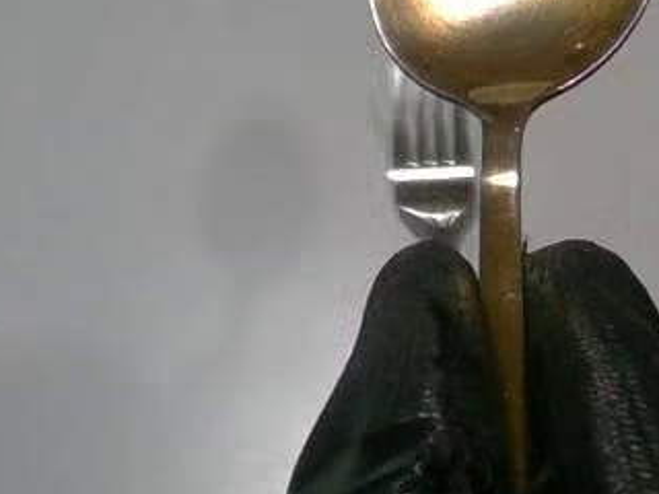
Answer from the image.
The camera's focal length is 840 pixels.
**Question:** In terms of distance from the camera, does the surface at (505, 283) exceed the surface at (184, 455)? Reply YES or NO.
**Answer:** NO.

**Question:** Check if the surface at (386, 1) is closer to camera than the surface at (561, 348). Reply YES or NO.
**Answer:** NO.

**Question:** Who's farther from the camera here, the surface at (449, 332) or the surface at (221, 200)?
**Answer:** Depth comparison of the surface at (449, 332) and the surface at (221, 200): the farther is the surface at (221, 200).

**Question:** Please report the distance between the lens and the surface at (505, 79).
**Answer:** Seen from the camera, the surface at (505, 79) lies at a depth of 4.6 inches.

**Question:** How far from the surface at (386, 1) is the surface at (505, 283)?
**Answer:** Taking depth into account, the surface at (505, 283) and the surface at (386, 1) are 2.1 inches apart.

